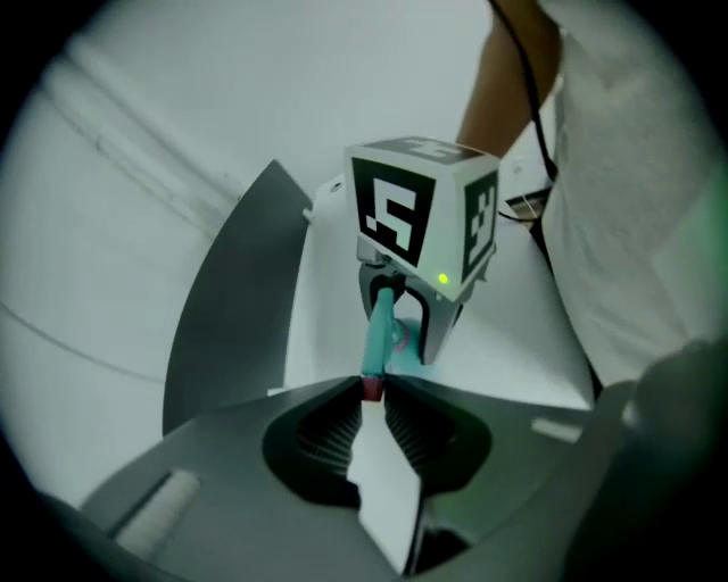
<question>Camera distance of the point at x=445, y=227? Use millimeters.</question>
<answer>Approx. 61 mm</answer>
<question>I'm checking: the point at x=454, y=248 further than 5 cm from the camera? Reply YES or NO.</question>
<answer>YES</answer>
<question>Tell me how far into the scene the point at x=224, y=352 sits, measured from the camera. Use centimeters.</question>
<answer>Approx. 24.3 cm</answer>
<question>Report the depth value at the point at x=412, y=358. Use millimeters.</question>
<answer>Approx. 174 mm</answer>
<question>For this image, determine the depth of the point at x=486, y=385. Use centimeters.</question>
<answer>Approx. 19.4 cm</answer>
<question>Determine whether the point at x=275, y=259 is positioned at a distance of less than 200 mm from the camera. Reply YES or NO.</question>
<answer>NO</answer>
